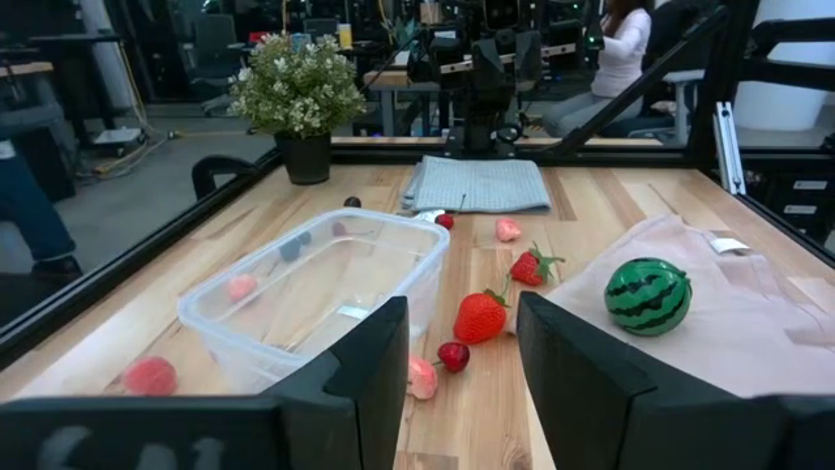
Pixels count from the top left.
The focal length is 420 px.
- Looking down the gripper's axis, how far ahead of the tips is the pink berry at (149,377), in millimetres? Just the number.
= 140
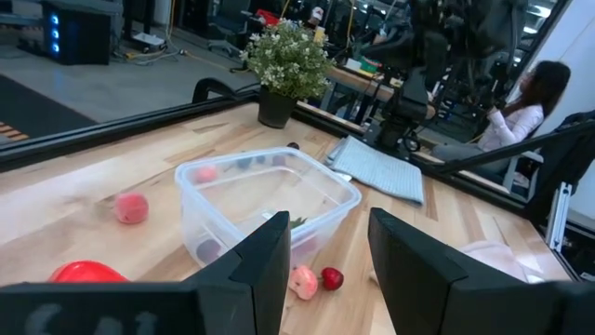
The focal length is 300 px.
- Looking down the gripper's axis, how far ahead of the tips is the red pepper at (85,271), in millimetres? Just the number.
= 62
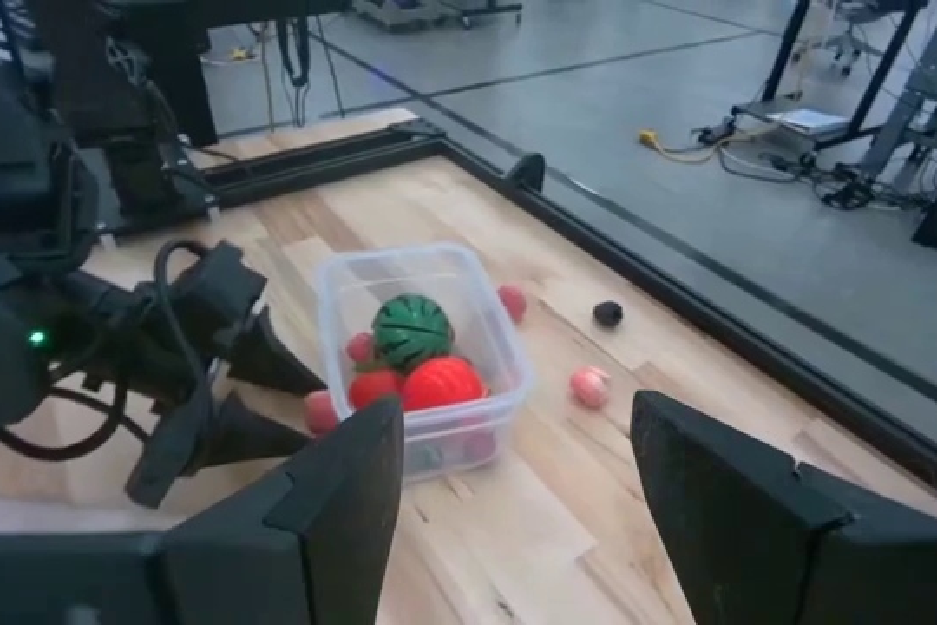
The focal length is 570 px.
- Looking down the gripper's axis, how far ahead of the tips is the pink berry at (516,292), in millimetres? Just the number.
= 385
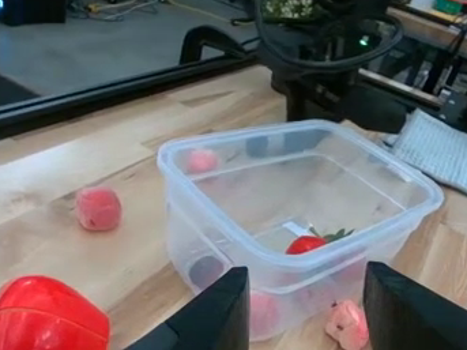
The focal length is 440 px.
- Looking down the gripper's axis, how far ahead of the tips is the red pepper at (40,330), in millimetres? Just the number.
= 58
